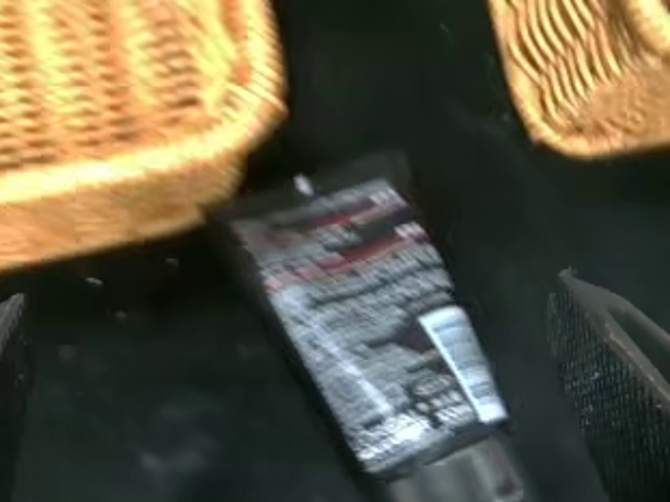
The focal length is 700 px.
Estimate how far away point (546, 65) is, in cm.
24.0
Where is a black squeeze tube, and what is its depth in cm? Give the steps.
Position in the image: (326, 238)
Edges: (319, 392), (472, 330)
Size in pixels = sqrt((472 - 319)^2 + (392 - 330)^2) = 165 px
Actual size: about 5.2 cm
Distance = focal length * actual size / size in pixels = 700 * 5.2 / 165 = 22.1 cm
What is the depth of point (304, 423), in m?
0.232
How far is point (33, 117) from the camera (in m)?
0.228
